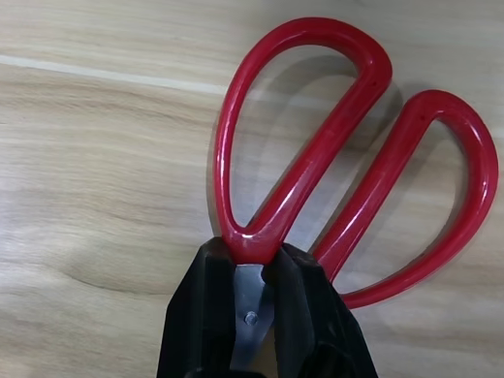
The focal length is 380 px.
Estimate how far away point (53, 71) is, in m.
0.13
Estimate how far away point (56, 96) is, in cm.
12.7
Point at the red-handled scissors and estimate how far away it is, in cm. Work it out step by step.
Pixel: (254, 242)
Edge pixels: (218, 218), (347, 25)
Apparent size = sqrt((347 - 218)**2 + (218 - 25)**2) = 232 px
Physical size ~ 7.6 cm
Distance from the camera = focal length * physical size / apparent size = 380 * 7.6 / 232 = 12.4 cm
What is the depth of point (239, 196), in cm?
12.9
